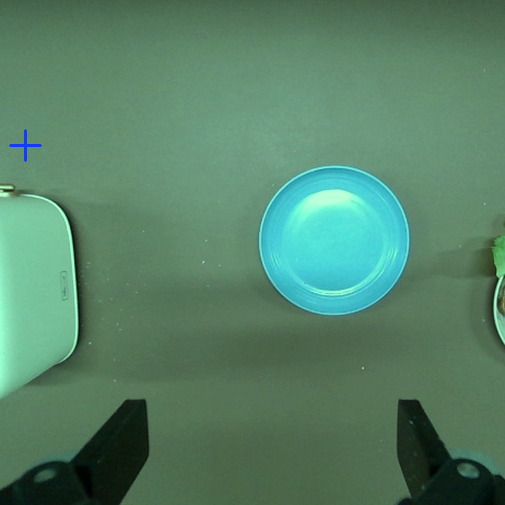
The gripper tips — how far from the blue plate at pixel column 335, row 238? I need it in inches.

16.7 inches

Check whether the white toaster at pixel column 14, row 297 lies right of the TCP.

No

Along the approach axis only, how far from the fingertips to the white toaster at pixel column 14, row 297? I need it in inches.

10.9 inches

